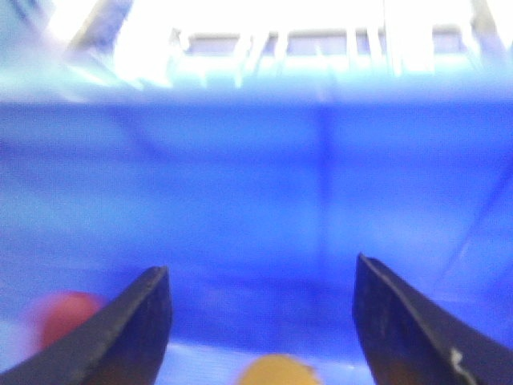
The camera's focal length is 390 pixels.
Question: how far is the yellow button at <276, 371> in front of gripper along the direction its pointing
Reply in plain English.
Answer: The yellow button at <276, 371> lies ahead of the gripper tips, along the gripper axis, by 1.1 inches.

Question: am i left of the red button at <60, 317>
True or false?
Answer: False

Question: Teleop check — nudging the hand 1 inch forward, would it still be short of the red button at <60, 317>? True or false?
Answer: True

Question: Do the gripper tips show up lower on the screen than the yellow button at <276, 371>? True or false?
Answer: False.

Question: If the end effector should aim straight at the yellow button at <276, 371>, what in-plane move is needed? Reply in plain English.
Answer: To line the gripper up with the yellow button at <276, 371>, it should move 0.3 inches to the right and 2.4 inches down.

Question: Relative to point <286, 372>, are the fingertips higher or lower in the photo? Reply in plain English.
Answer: The fingertips are higher in the photo.

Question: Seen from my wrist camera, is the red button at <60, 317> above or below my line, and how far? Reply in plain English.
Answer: To bring the jaws onto the red button at <60, 317> vertically in the wrist view, the gripper should travel 2.2 inches down.

